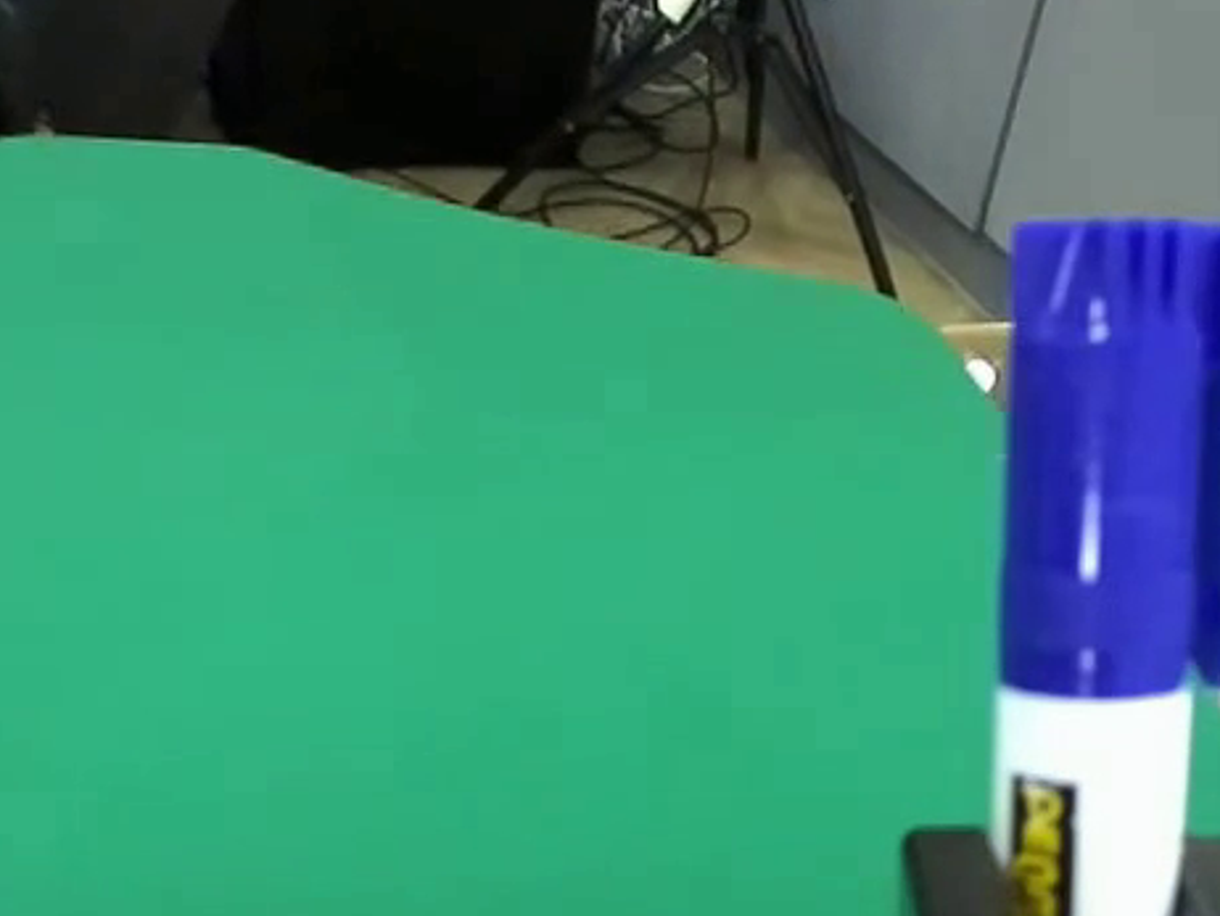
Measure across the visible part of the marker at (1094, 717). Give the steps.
True size ≈ 1.6 cm
Edge pixels: (998, 714), (1188, 721)
Size in the image = √((1188 - 998)² + (721 - 714)²) = 190 px
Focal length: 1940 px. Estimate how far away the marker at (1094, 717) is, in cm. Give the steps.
Depth = focal length · true size / size in the image = 1940 · 1.6 / 190 = 16.3 cm
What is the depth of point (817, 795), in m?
0.612
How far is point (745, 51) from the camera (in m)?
2.580
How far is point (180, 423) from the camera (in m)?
0.708
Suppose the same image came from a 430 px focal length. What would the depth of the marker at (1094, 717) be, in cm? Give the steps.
Depth = focal length · true size / size in the image = 430 · 1.6 / 190 = 3.6 cm
